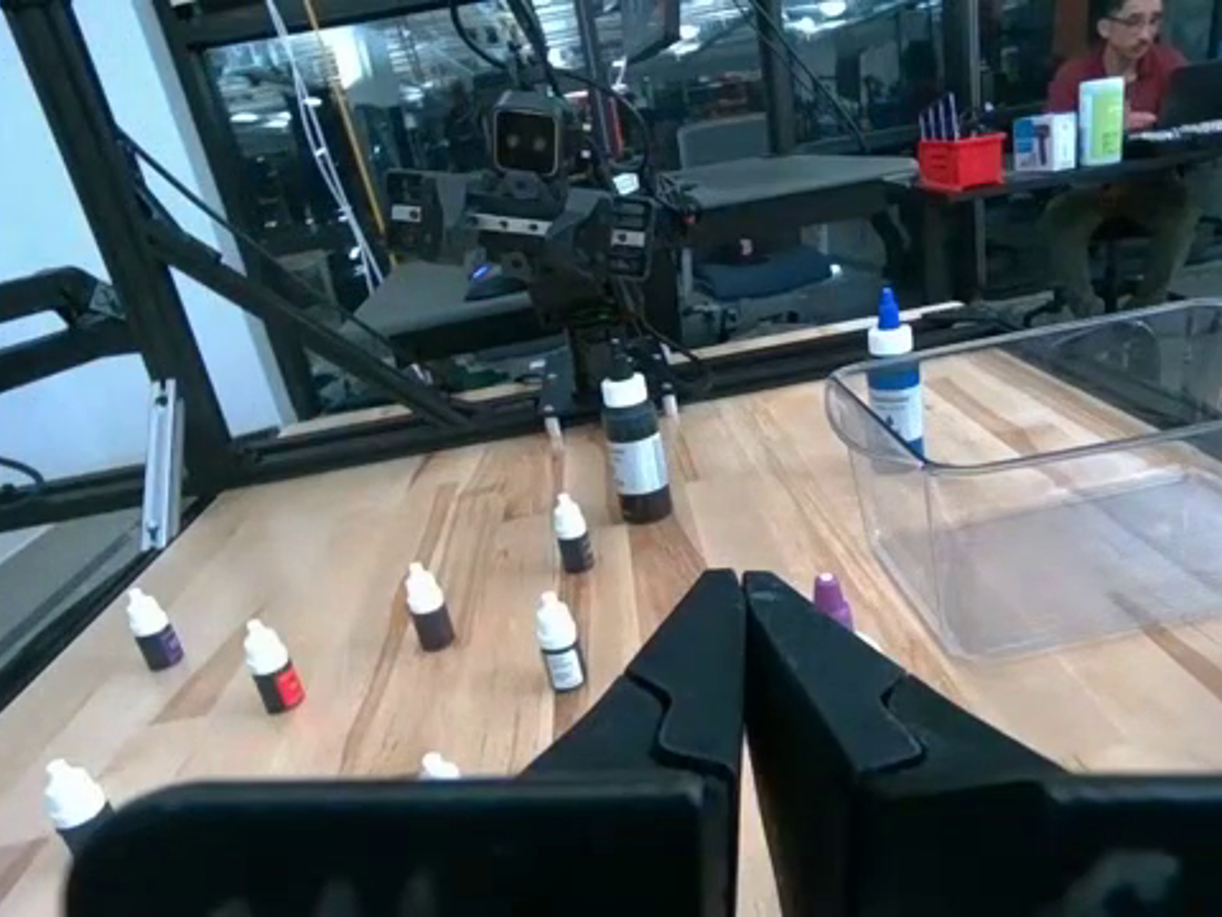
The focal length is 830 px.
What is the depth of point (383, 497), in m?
0.643
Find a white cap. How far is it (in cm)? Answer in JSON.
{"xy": [75, 798], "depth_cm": 32.2}
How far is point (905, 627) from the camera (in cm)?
39.2
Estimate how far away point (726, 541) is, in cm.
49.5
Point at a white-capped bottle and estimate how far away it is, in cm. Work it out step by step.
Location: (556, 625)
Endpoints: (546, 592), (570, 688)
Apparent size = √((570 − 546)² + (688 − 592)²) = 99 px
True size ≈ 4.7 cm
Distance from the camera = focal length × true size ÷ apparent size = 830 × 4.7 ÷ 99 = 39.4 cm
